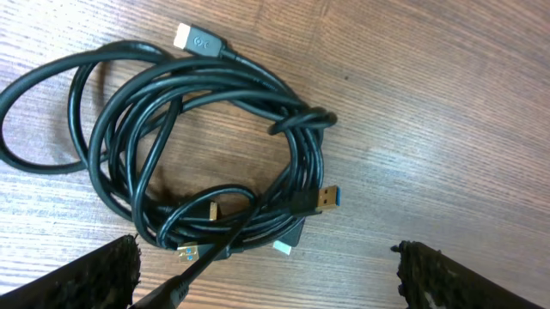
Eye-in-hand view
How far does the camera sit from the white-tipped plug @ <193, 38>? A rough figure will do. Reply in plain English.
Answer:
The z-distance from the camera to the white-tipped plug @ <193, 38> is 16 cm.
Which of these two is further from the camera: the gold plug @ <191, 251>, the spot at <88, 77>? Reply in plain English.
Answer:
Checking the gold plug @ <191, 251> against the spot at <88, 77>, the farther from the camera turns out to be the gold plug @ <191, 251>.
the blue-cored USB plug @ <326, 199> or the spot at <436, 262> nearer to camera
Reply in plain English.
Answer:
Between the spot at <436, 262> and the blue-cored USB plug @ <326, 199>, the nearer to the camera turns out to be the spot at <436, 262>.
Need the farther of the spot at <424, 147> and the spot at <285, 68> from the camera. Reply in plain English.
Answer:
Of the two, the spot at <424, 147> and the spot at <285, 68>, the farther is the spot at <424, 147>.
In this picture, how far from the camera is the spot at <40, 162>? A rough figure will do. Reply in plain English.
Answer:
The distance from the camera to the spot at <40, 162> is 16 cm.
How long would a straight line from the white-tipped plug @ <193, 38> to the blue-cored USB plug @ <326, 199> be? A rough figure will do. Reply in plain English.
Answer:
The distance separating the white-tipped plug @ <193, 38> and the blue-cored USB plug @ <326, 199> is roughly 12 cm.
Give me the depth of the spot at <43, 36>. A rough figure will do. Reply in plain English.
Answer:
Measured from the camera, the spot at <43, 36> is 15 cm away.
